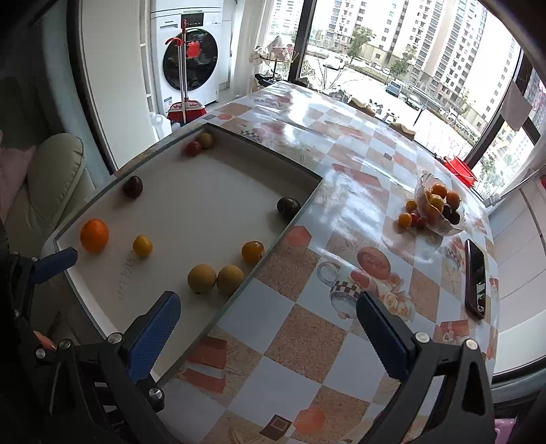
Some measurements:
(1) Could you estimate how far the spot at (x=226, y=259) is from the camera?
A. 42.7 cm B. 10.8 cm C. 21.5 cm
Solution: C
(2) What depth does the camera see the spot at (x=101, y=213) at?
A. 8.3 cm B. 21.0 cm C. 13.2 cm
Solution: B
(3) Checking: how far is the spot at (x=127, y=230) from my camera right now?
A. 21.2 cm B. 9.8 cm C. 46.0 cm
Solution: A
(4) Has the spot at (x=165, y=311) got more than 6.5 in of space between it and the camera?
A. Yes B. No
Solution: B
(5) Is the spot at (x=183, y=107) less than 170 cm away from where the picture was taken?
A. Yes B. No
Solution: A
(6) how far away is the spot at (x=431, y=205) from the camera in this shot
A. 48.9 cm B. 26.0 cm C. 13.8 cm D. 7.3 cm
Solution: B
